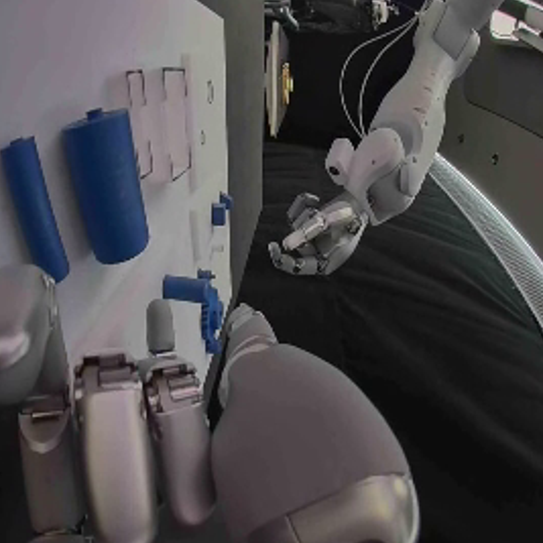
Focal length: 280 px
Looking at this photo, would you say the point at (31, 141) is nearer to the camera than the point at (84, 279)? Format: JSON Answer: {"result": true}
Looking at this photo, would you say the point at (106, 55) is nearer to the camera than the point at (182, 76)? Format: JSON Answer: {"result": true}
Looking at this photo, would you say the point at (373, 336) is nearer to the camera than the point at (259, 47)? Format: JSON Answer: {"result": false}
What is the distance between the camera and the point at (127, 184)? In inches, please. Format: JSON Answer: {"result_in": 4.7}
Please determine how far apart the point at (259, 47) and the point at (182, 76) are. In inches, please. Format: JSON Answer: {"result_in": 21.7}
